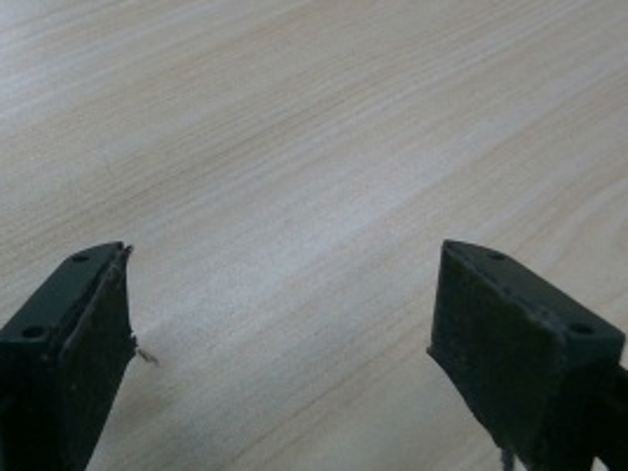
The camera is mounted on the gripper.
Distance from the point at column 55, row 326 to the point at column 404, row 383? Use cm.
8.4 centimetres
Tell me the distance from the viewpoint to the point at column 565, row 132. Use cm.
17.1 centimetres
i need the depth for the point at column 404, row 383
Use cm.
12.2 centimetres
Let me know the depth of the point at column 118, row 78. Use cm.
15.1 centimetres
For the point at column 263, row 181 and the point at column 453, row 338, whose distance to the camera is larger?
the point at column 263, row 181
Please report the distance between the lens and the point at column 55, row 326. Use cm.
6.2 centimetres
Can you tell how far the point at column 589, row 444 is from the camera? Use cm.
7.4 centimetres
